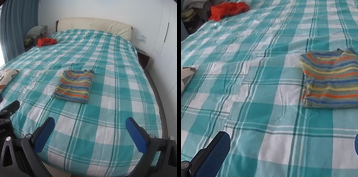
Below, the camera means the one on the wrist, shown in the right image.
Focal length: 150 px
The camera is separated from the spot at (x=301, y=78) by 46.8 centimetres.
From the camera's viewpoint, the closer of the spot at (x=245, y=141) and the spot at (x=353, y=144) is the spot at (x=353, y=144).
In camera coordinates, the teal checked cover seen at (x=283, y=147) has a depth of 33.0 centimetres.
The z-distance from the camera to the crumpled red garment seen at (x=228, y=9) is 123.0 centimetres.
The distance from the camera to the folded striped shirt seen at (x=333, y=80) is 41.1 centimetres.
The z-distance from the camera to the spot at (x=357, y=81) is 37.3 centimetres.
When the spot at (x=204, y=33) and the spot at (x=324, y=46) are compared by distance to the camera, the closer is the spot at (x=324, y=46).
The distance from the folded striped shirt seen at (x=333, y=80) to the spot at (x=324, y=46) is 20.2 centimetres.
